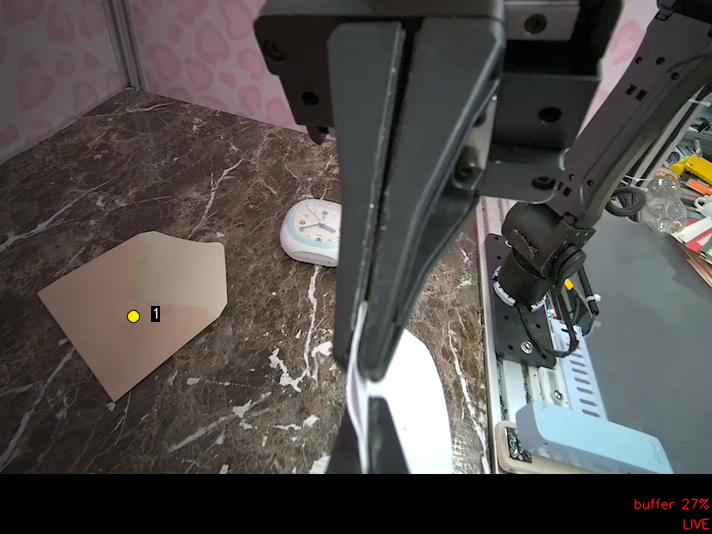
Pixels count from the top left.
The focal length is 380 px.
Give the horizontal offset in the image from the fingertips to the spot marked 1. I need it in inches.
left: 9.5
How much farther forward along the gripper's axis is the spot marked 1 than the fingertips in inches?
9.8
